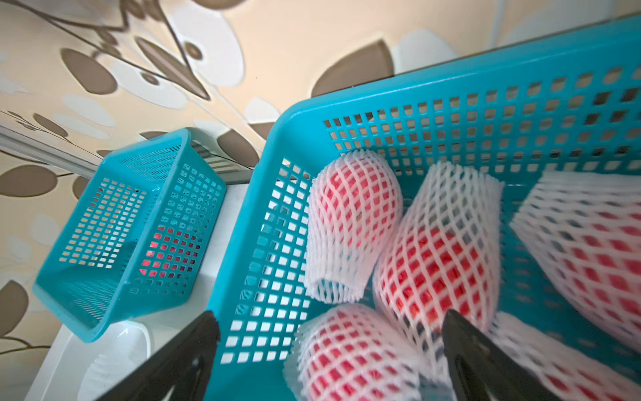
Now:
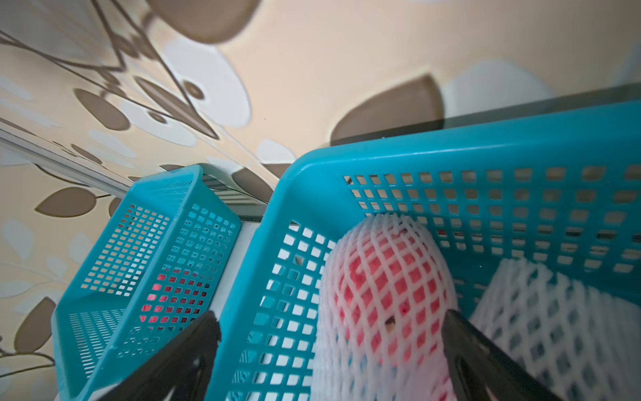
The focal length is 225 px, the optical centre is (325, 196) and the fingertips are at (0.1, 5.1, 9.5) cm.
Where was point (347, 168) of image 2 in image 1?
[327, 112]
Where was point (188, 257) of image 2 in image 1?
[180, 220]
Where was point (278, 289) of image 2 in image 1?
[270, 232]
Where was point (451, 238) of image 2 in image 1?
[403, 167]
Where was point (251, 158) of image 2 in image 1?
[239, 119]
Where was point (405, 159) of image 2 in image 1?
[373, 100]
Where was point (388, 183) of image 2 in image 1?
[357, 123]
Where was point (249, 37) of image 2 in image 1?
[251, 4]
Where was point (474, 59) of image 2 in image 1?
[409, 28]
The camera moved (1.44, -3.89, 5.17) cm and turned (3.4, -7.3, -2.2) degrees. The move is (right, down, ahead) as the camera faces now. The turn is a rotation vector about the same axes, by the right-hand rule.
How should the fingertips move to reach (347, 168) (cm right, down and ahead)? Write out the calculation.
Match in image 1: (327, 112)
Lens distortion: small, but non-square pixels can throw off triangulation
Depth ≈ 14.8 cm
Right of the camera ≈ 1.5 cm
Down from the camera ≈ -1.7 cm
Offset = (right, down, depth) - fingertips = (1.5, -1.7, 14.8) - (0.1, 5.1, 9.5) = (1.4, -6.8, 5.3) cm
Between the fingers? no
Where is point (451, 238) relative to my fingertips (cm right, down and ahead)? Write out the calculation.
Match in image 1: (403, 167)
Lens distortion: small, but non-square pixels can throw off triangulation
Depth ≈ 16.1 cm
Right of the camera ≈ 9.1 cm
Down from the camera ≈ 2.8 cm
Offset = (right, down, depth) - fingertips = (9.1, 2.8, 16.1) - (0.1, 5.1, 9.5) = (9.0, -2.3, 6.6) cm
Between the fingers? no
